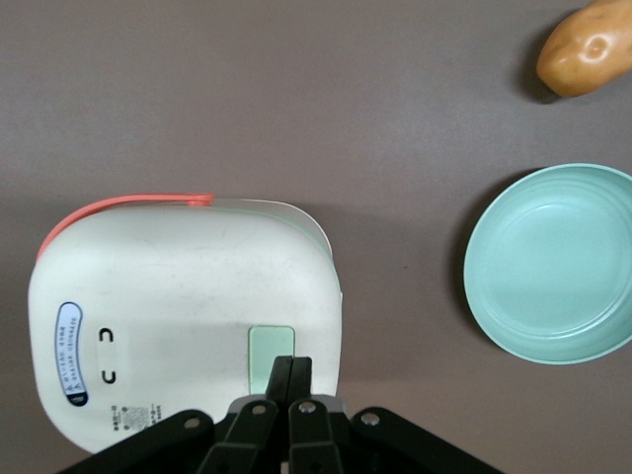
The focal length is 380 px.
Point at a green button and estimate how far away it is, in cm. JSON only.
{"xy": [269, 341], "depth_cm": 20.9}
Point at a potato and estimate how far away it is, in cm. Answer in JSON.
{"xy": [587, 51], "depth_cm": 30.4}
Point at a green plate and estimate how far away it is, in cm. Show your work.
Position in the image: (547, 276)
Edges: (548, 168), (548, 362)
Apparent size = 362 - 168 = 194 px
Real size ≈ 19.3 cm
Distance = focal length · real size / apparent size = 380 · 19.3 / 194 = 37.8 cm
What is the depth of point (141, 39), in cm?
35.6
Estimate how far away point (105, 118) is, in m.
0.37
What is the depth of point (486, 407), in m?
0.41
